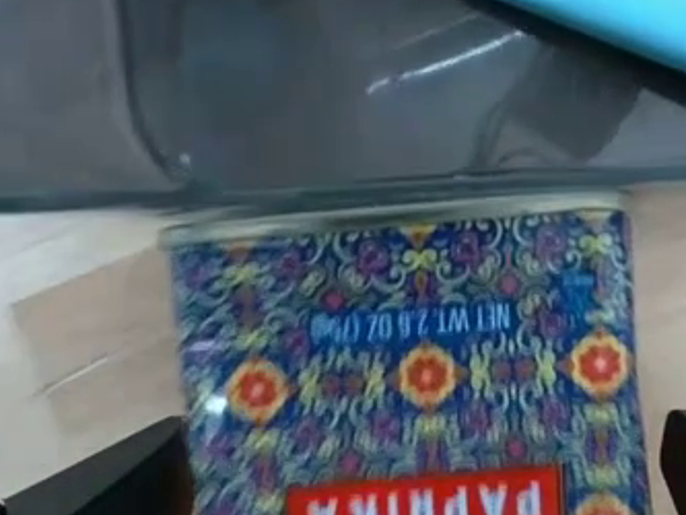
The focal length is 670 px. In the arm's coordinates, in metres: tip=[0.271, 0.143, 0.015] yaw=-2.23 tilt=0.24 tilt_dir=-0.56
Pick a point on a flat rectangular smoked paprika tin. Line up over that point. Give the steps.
Flat rectangular smoked paprika tin: at (419, 487)
Spot straight below the gripper: (449, 449)
Gap right in the image: about -0.005 m
Gap up in the image: about -0.001 m
Image right, in the arm's axes = (cos(yaw), sin(yaw)) = (cos(-2.23), sin(-2.23)) = (-0.612, -0.790)
Image up, in the arm's axes = (-sin(yaw), cos(yaw)) = (0.790, -0.612)
Move = gap right * image right + gap up * image up = -0.005 * (-0.612, -0.790) + (-0.001) * (0.790, -0.612) = (0.002, 0.005) m
Goal = tip + move = (0.271, 0.143) + (0.002, 0.005) = (0.273, 0.148) m
Length of the move = sqrt(0.002^2 + 0.005^2) = 0.005 m
Lined up before the move (within 0.02 m)? 0.005 < 0.02, so yes
